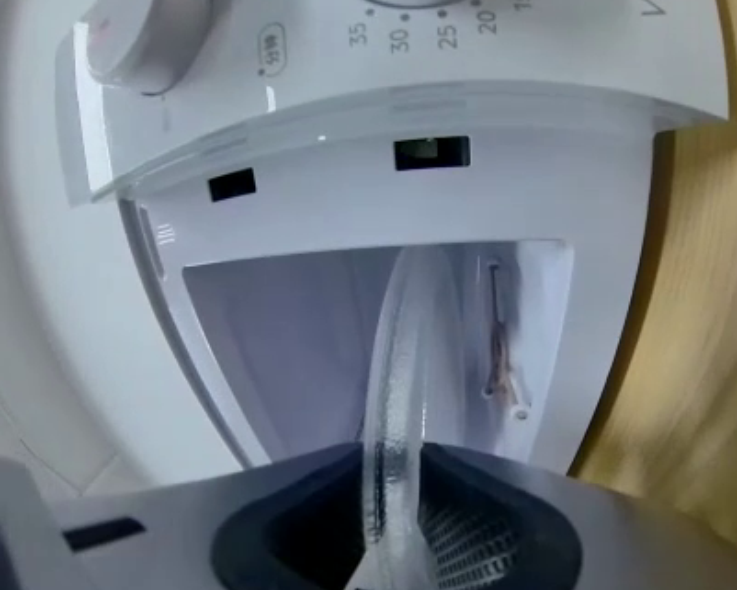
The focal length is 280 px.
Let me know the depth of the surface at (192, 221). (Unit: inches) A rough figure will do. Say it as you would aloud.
Five inches.

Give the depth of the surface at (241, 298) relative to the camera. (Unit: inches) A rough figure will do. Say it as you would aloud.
Seven inches.

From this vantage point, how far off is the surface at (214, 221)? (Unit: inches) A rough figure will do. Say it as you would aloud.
Four inches.

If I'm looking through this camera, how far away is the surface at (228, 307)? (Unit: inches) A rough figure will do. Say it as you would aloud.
Six inches.

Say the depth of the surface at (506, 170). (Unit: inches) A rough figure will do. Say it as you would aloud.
Three inches.

